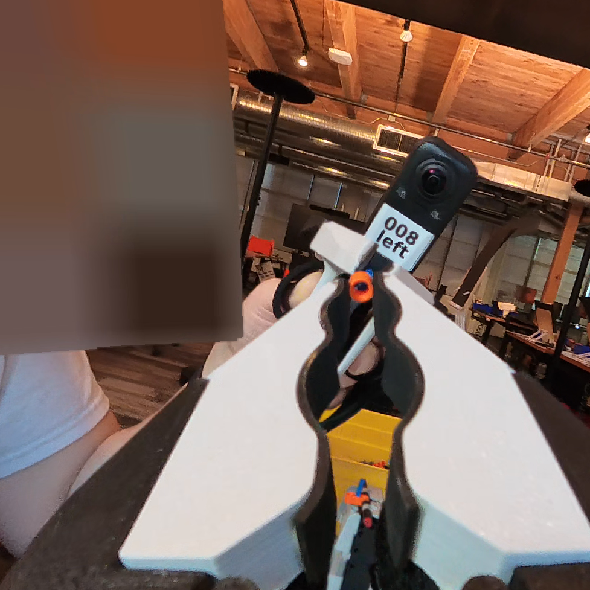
What's the camera's distance to point (313, 356), in cm? Answer: around 10.0 cm
Tell me the distance between the camera and point (262, 87). Measure in cm. Answer: around 308.4 cm
Is point (29, 395) at a shallower depth than point (197, 444)? Reply YES or NO. Answer: NO
Say which is more distant from the camera: point (418, 448) or point (83, 406). Answer: point (83, 406)
Based on this photo, what's the distance between point (83, 406) and point (197, 444), in cm? Answer: around 38.2 cm
Tell me how far it is between point (29, 395) and point (313, 356). Measure in cm. Answer: around 36.0 cm
Check whether the distance from the camera to point (504, 390) exceeds 4 cm. Reply YES or NO. Answer: YES
